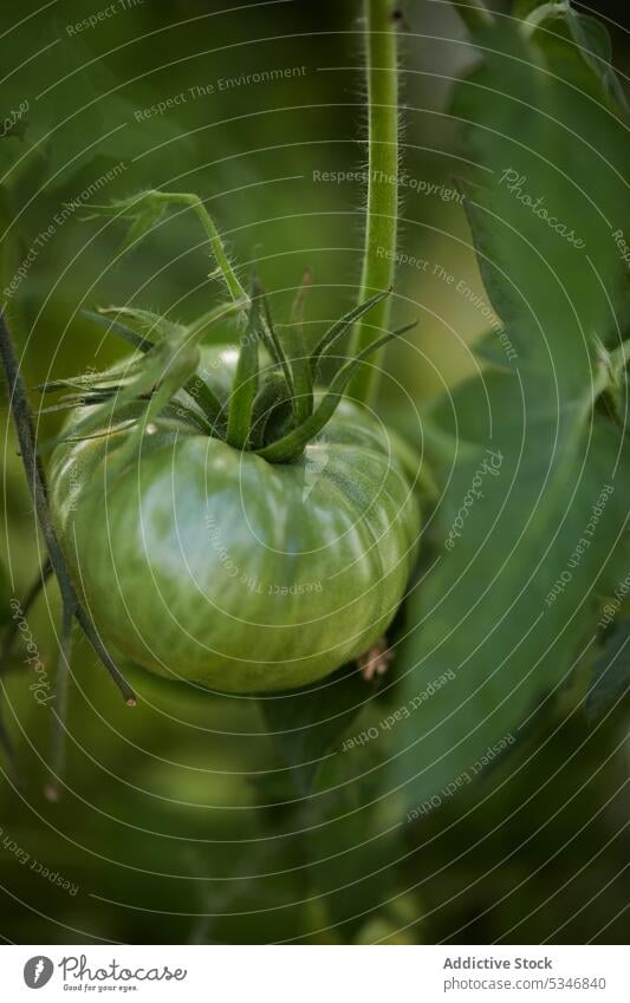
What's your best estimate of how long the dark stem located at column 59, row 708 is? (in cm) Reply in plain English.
Around 5.3 centimeters long.

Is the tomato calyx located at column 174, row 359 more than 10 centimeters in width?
No.

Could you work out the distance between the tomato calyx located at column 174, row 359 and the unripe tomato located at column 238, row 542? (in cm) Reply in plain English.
That's roughly 4.2 centimeters.

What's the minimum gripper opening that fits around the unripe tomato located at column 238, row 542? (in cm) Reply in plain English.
Something like 7.9 centimeters.

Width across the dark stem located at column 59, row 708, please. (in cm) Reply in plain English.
0.3 centimeters or so.

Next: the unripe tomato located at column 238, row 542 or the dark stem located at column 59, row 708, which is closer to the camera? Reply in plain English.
The unripe tomato is closer.

